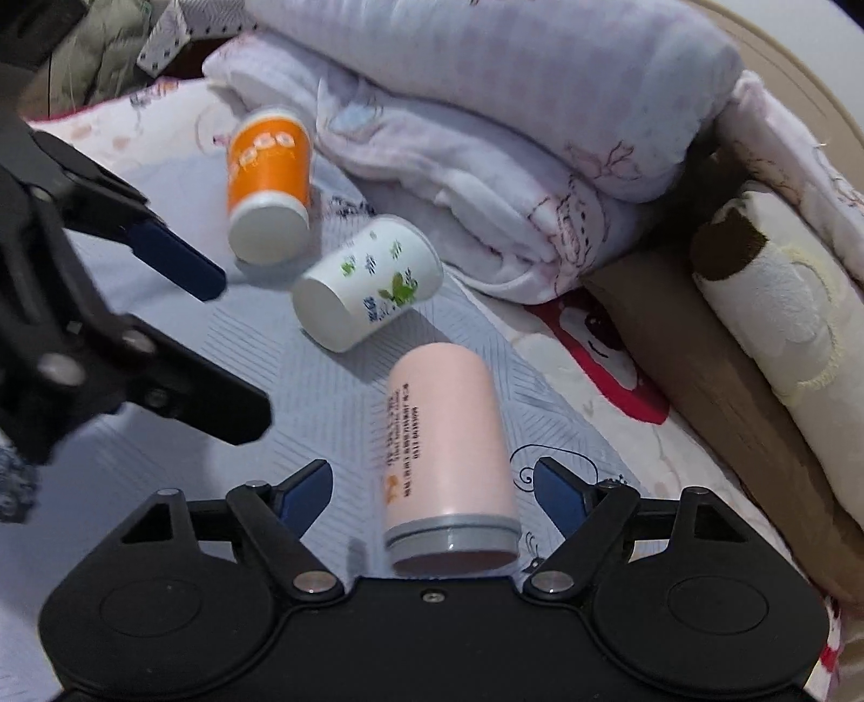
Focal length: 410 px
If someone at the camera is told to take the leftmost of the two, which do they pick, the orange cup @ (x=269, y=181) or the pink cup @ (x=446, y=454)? the orange cup
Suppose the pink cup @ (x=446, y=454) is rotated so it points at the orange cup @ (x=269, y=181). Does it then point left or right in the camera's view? left
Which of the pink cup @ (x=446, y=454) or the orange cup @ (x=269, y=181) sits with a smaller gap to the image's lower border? the pink cup
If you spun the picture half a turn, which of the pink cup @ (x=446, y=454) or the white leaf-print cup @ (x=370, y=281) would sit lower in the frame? the white leaf-print cup
